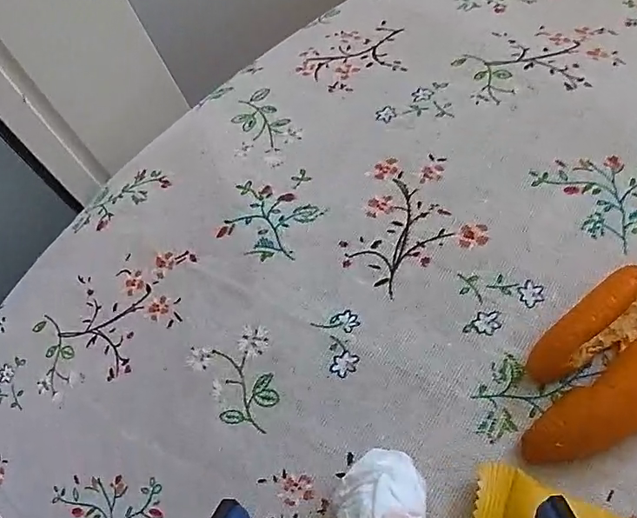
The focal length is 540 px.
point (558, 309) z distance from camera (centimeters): 16.0
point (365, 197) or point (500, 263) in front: point (500, 263)
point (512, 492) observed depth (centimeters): 12.9
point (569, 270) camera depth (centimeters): 16.6
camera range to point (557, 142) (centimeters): 19.3
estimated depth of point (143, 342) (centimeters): 19.6
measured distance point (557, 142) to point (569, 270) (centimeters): 5.8
